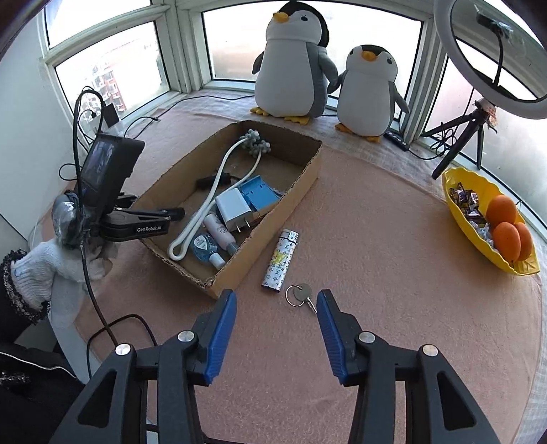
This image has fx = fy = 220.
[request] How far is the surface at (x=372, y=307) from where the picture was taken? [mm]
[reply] 225 millimeters
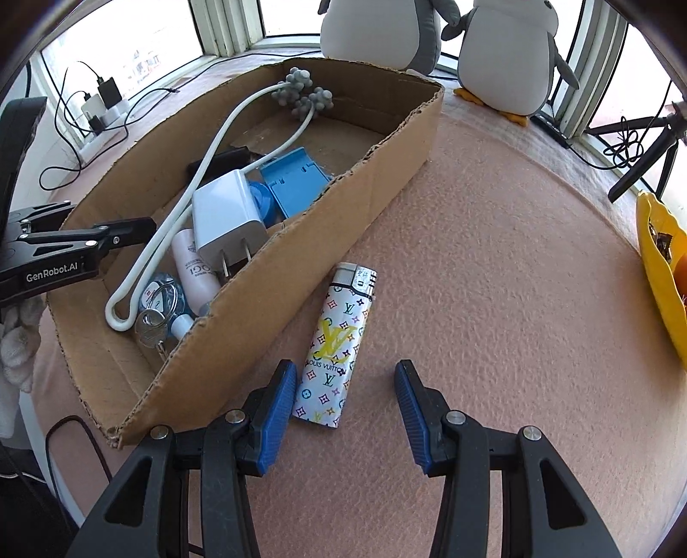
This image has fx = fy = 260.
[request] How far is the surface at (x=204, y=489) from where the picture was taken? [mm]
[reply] 46 millimeters
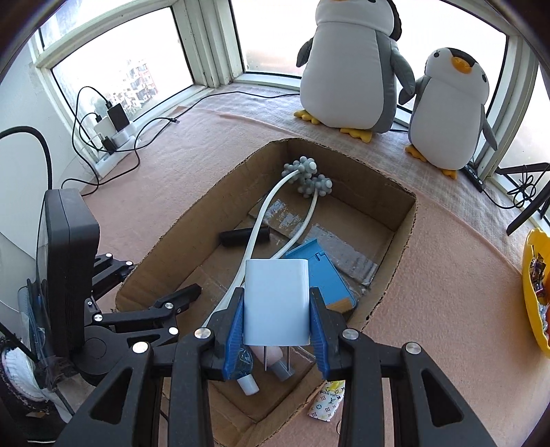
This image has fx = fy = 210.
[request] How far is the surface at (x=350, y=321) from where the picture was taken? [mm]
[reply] 158 millimeters
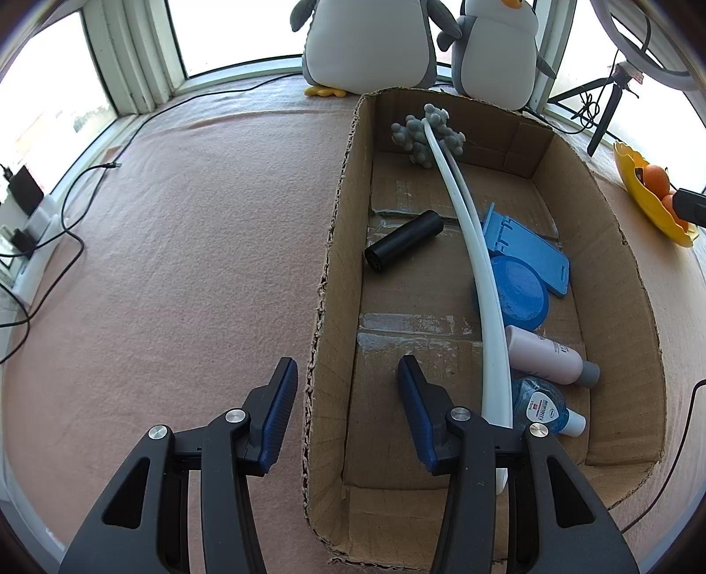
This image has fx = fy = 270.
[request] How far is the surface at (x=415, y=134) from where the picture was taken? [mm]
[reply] 164 millimeters
